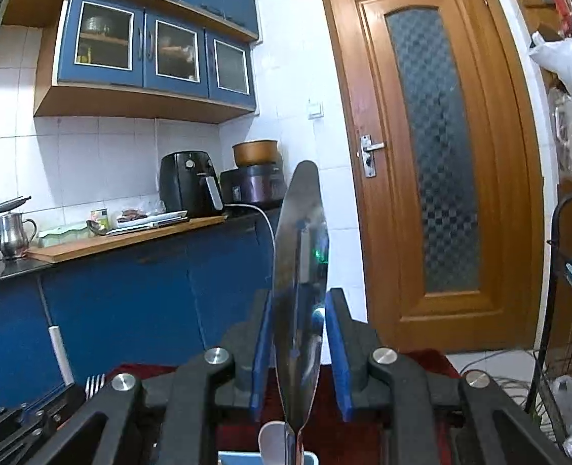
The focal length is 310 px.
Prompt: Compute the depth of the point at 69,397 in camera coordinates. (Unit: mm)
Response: 155 mm.

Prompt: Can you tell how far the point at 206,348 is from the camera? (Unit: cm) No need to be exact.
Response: 98 cm.

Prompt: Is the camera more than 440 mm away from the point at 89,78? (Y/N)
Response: Y.

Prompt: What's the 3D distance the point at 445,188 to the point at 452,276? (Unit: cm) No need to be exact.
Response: 38 cm.

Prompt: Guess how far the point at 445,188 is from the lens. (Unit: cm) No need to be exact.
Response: 116 cm.

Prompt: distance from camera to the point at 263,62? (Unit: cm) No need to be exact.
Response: 152 cm.

